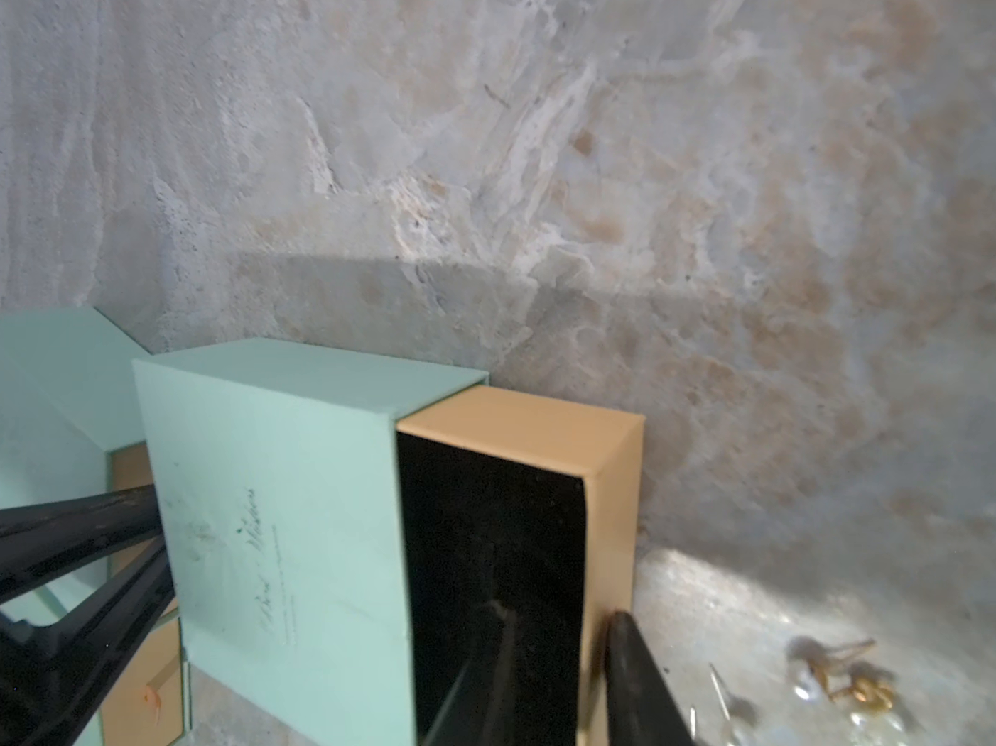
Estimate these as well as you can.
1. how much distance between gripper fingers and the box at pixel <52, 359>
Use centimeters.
approx 20.7 centimeters
